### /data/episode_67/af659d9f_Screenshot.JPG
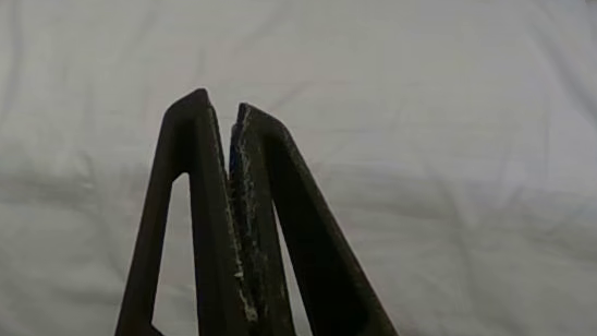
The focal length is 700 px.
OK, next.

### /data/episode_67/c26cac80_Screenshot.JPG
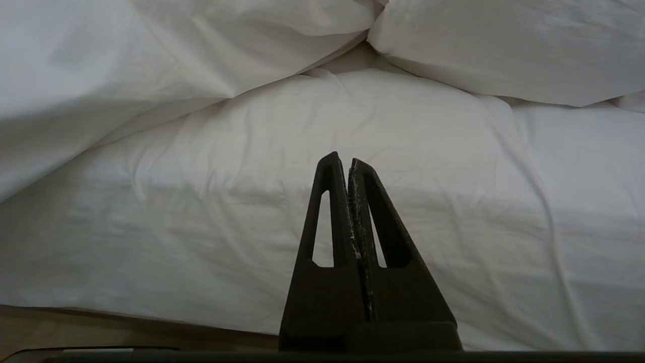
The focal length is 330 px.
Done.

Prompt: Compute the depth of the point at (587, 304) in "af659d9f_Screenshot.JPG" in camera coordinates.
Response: About 11.1 in.

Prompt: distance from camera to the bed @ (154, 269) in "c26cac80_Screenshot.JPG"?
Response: 13.4 in.

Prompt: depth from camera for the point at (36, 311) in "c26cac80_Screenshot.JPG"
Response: It's about 16.2 in away.

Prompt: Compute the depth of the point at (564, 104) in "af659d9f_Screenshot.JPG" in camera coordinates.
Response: About 11.1 in from the camera.

